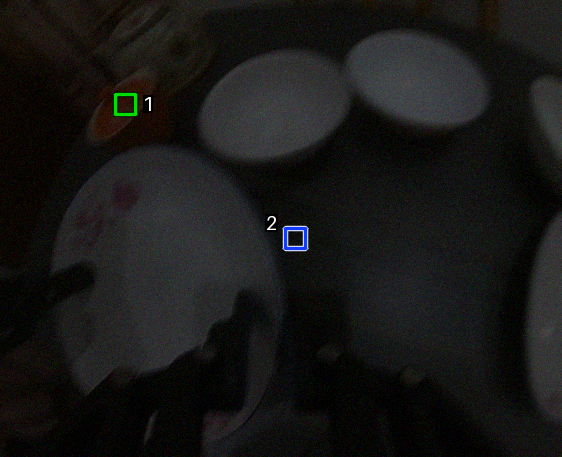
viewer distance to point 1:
20 cm
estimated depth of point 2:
20 cm
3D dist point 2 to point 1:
19 cm
